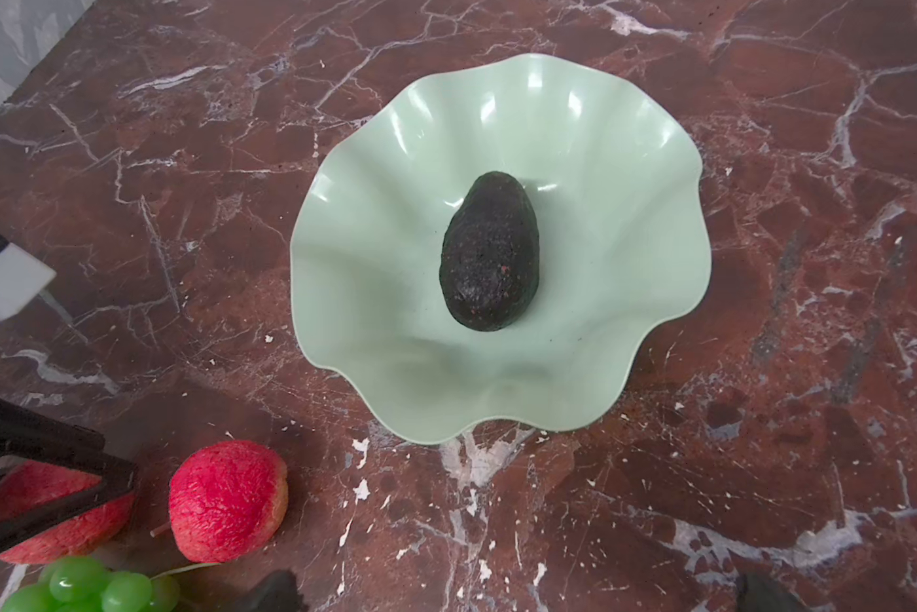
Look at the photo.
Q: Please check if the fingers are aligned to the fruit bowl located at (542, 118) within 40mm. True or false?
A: False.
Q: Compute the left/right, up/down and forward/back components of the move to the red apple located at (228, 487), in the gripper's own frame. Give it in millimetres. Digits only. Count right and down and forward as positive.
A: -135, 70, 101
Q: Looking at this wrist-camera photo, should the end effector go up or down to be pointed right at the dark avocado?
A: up
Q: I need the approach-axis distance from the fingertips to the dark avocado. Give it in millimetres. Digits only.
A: 165
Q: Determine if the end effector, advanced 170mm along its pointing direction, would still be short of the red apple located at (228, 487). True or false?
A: False.
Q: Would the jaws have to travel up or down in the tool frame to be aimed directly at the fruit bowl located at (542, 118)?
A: up
